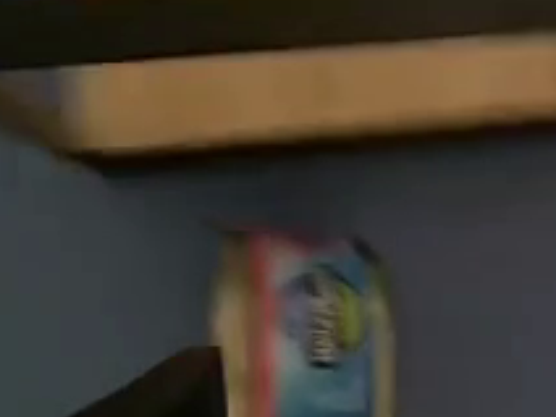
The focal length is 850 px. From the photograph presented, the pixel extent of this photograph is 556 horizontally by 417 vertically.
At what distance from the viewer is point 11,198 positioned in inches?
11.93

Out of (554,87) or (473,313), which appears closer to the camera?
(554,87)

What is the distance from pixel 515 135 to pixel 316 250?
111mm

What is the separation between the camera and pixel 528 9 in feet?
0.446

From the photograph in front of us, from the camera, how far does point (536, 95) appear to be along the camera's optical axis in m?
0.265

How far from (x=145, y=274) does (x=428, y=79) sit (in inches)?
4.68

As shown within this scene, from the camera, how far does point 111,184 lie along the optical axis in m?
0.305

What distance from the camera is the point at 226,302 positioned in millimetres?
233

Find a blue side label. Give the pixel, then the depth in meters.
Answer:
[310,371], 0.222 meters

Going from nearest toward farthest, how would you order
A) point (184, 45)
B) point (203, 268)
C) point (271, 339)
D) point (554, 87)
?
point (184, 45) → point (271, 339) → point (554, 87) → point (203, 268)

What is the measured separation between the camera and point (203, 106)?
262 millimetres

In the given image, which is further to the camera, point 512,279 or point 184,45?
point 512,279

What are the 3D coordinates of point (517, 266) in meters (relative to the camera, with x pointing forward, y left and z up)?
(0.308, -0.090, -0.022)

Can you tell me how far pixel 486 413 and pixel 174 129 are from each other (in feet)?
0.499

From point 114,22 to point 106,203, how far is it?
174mm

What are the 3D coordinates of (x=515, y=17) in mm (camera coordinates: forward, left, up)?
(136, -39, 31)

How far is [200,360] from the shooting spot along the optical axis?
0.339 ft

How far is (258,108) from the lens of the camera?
0.862 ft
